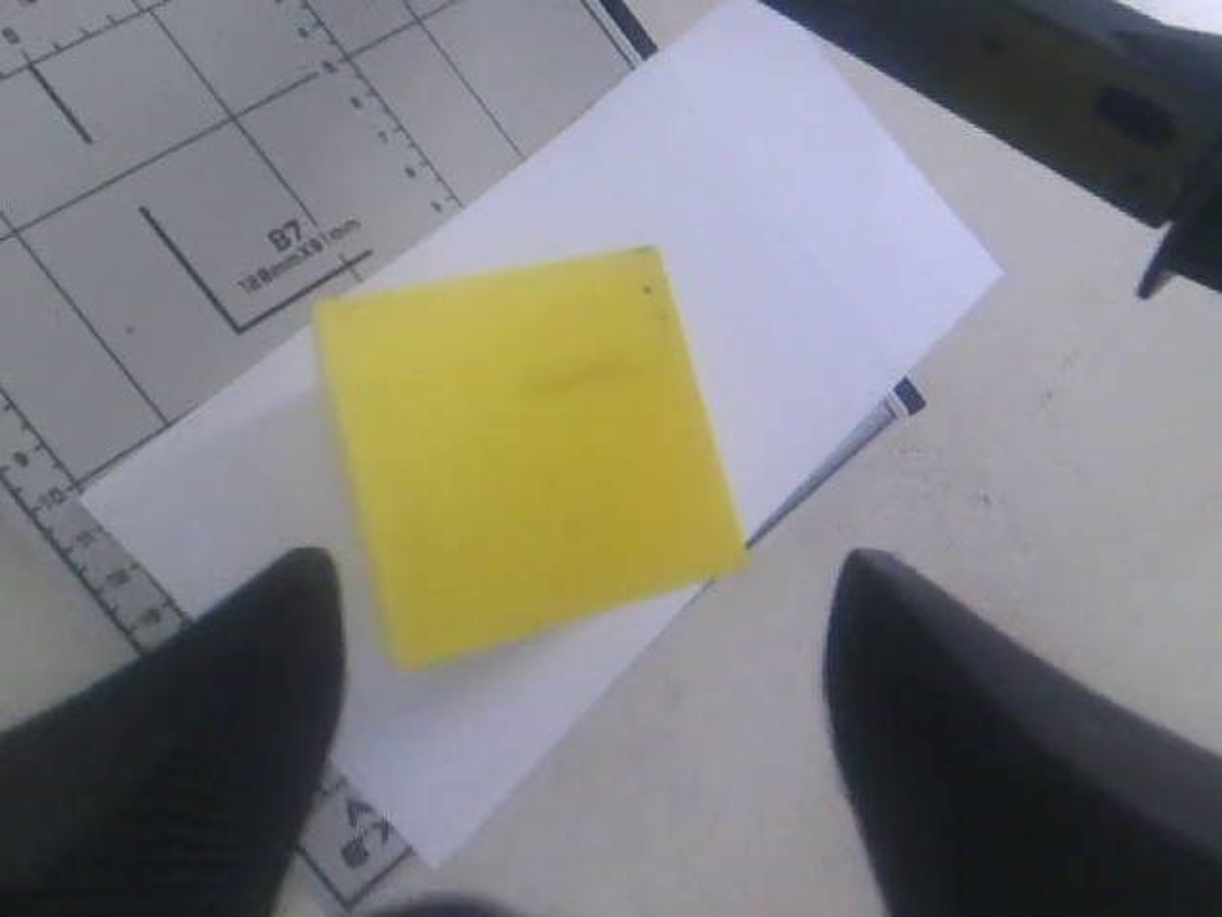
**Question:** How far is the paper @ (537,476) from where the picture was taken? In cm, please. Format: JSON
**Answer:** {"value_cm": 15.5}

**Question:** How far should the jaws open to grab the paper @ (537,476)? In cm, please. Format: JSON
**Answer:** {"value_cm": 6.1}

